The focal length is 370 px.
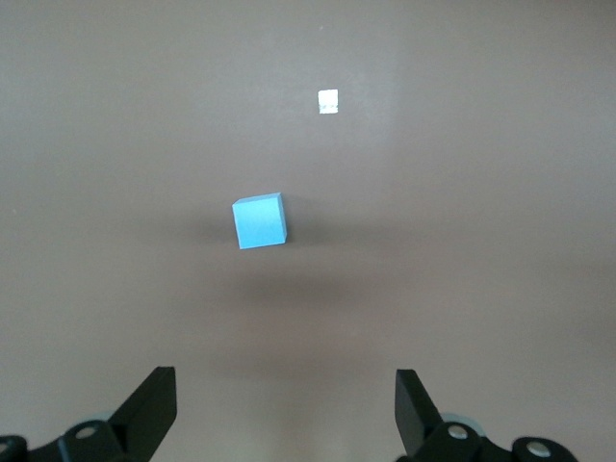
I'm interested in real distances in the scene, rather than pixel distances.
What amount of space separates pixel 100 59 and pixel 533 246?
66.4 centimetres

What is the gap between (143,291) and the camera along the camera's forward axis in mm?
568

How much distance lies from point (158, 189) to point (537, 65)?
54.5cm

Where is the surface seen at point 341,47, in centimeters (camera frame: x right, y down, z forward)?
(3.9, -24.5, 48.5)

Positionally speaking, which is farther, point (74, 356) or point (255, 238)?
point (74, 356)

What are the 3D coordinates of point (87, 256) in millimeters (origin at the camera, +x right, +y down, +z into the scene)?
(-334, 32, 553)

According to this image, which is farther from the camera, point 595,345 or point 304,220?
point 595,345

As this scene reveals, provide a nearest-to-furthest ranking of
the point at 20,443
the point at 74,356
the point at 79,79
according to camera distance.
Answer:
the point at 20,443 → the point at 79,79 → the point at 74,356

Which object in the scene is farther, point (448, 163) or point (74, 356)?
point (74, 356)

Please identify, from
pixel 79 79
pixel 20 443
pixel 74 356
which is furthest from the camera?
pixel 74 356

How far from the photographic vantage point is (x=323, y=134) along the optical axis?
513 millimetres

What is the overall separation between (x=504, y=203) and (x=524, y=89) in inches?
6.18

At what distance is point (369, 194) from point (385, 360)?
0.272 m

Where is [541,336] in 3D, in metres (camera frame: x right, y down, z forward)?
(0.371, 0.163, 0.595)

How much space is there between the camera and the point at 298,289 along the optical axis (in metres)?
0.570

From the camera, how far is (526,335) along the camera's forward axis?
59.4 centimetres

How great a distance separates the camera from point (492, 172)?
1.734 feet

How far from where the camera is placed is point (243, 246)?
1.657ft

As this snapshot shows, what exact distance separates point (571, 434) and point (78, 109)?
93.6cm

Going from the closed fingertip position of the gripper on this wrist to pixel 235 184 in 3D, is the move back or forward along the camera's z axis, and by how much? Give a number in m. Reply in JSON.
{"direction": "forward", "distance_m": 0.365}

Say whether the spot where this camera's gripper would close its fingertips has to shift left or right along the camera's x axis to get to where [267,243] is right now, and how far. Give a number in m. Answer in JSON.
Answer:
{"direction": "left", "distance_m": 0.049}

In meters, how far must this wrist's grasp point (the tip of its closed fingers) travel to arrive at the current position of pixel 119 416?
0.070

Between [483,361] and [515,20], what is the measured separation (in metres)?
0.501

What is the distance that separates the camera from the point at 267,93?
0.499 m

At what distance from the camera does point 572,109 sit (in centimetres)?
50.8

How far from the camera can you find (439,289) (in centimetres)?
57.2

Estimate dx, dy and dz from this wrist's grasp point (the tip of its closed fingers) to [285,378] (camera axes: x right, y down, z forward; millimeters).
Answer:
(-32, 173, 445)
